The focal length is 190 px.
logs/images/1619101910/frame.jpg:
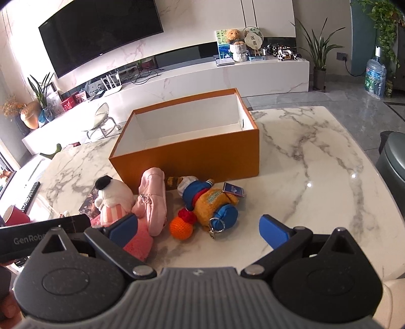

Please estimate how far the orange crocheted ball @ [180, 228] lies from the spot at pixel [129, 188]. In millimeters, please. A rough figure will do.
143 mm.
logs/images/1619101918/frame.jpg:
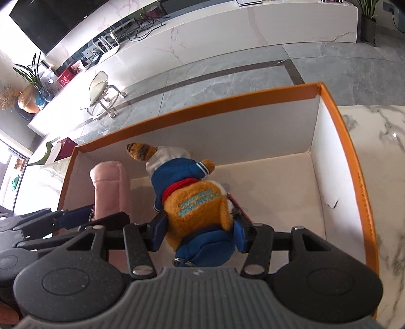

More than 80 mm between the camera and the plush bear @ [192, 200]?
Yes.
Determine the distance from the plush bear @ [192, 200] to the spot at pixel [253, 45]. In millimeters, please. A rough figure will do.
1245 mm.
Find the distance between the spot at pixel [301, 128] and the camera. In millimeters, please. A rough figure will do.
175 mm.
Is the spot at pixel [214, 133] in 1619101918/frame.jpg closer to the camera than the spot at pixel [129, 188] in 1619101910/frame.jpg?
Yes.
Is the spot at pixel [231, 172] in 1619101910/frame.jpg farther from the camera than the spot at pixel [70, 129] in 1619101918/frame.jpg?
No.
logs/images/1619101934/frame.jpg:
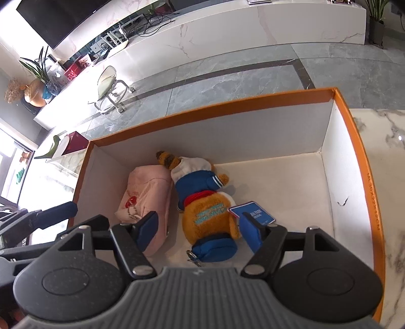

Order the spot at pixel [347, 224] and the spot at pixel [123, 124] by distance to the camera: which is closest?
The spot at pixel [347, 224].
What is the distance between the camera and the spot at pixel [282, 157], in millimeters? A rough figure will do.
234 mm.
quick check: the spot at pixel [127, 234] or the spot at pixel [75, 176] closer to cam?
The spot at pixel [127, 234].
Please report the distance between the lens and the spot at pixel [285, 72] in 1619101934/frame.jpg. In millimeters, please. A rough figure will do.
830 mm.
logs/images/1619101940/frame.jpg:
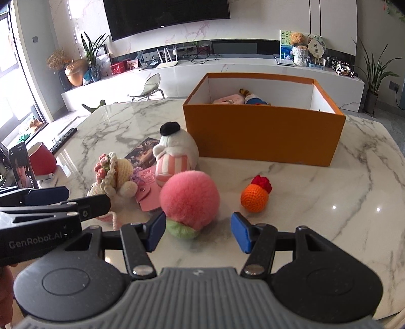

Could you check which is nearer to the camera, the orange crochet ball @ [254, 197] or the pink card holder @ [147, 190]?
The orange crochet ball.
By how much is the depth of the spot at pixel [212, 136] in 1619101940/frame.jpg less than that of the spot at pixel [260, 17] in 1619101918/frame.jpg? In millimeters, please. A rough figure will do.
455 mm.
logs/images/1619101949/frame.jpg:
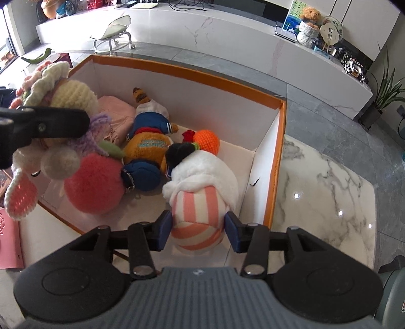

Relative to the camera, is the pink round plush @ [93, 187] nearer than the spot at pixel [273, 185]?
No.
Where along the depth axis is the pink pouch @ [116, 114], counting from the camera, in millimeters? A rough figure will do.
257 mm.
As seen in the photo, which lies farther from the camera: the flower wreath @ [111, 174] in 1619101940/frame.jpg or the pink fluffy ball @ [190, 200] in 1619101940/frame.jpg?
The flower wreath.
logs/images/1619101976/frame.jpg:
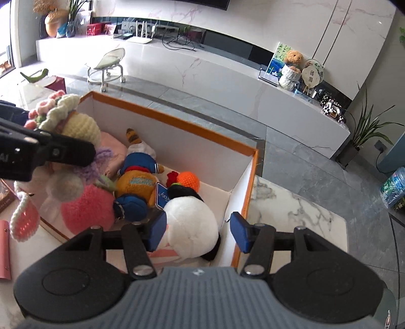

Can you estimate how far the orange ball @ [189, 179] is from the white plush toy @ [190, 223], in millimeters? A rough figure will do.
91 mm.
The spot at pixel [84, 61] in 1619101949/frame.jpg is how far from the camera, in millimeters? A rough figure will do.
210 mm.
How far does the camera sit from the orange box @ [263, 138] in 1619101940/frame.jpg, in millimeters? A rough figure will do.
322 mm.
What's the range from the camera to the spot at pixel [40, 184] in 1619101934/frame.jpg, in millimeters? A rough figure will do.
506 mm.
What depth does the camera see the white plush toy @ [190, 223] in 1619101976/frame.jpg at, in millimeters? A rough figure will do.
212 mm.
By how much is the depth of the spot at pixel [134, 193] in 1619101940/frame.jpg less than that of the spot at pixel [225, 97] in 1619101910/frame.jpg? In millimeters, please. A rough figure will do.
185 mm.
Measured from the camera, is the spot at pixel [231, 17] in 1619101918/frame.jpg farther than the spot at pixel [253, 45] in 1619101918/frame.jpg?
No.
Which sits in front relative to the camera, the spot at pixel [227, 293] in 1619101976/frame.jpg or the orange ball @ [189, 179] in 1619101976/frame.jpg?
The spot at pixel [227, 293] in 1619101976/frame.jpg.
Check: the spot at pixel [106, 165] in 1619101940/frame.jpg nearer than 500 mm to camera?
Yes.
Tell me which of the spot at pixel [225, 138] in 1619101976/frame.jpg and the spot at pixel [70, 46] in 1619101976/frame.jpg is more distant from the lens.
The spot at pixel [70, 46] in 1619101976/frame.jpg.
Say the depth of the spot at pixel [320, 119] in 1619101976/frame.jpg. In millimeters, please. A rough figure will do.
1122 mm.
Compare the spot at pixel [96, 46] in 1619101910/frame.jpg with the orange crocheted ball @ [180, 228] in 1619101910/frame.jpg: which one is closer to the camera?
The orange crocheted ball @ [180, 228] in 1619101910/frame.jpg.
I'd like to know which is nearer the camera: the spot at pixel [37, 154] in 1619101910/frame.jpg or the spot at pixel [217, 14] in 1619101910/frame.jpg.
The spot at pixel [217, 14] in 1619101910/frame.jpg.
